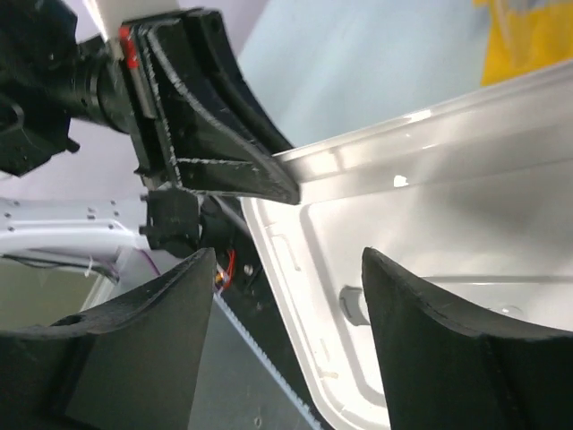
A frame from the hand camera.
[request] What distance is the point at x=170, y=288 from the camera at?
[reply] 9.8 centimetres.
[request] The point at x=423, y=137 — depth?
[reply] 16.1 centimetres.
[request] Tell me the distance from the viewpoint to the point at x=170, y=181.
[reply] 23.0 centimetres.
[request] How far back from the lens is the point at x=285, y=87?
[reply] 60.1 centimetres.
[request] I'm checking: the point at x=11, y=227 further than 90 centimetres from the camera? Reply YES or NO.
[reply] NO.
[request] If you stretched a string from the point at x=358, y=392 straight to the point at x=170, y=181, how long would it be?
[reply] 19.4 centimetres.
